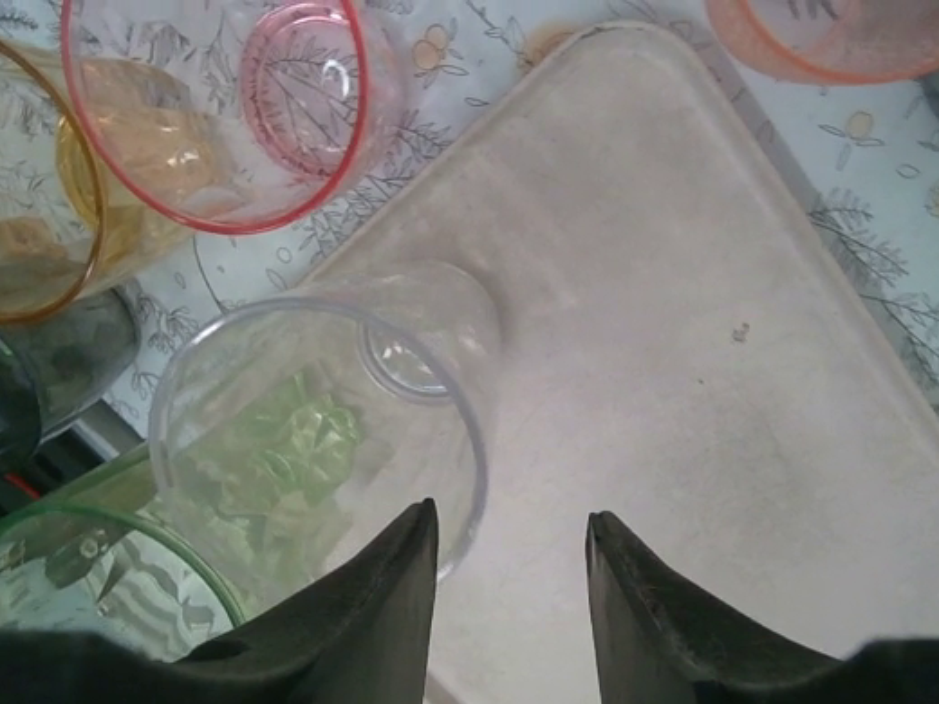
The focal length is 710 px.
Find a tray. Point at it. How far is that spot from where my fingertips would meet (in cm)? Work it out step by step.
Where the fingertips would meet: pixel (511, 521), depth ≈ 14.9 cm
Tray: pixel (703, 387), depth ≈ 29.8 cm
Forward = object depth - fingertip depth = 29.8 - 14.9 = 14.9 cm
Right of the fingertips ≈ 7.9 cm
Down from the fingertips ≈ -3.7 cm
Total distance = √(forward² + right² + down²) = √(14.9² + 7.9² + (-3.7)²) = 17.3 cm
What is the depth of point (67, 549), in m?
0.19
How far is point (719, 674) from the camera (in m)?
0.06
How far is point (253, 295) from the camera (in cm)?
30.3
